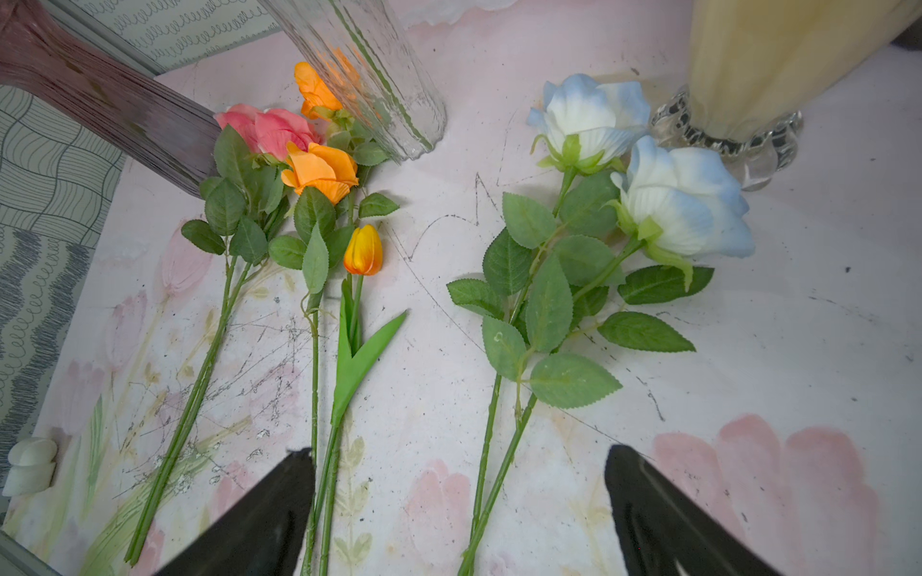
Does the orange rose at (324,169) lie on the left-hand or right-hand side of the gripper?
Left.
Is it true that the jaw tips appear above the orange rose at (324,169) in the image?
No.
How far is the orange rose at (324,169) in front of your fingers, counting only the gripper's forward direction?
Approximately 25.7 cm.
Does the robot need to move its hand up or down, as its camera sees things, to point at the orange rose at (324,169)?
Up.
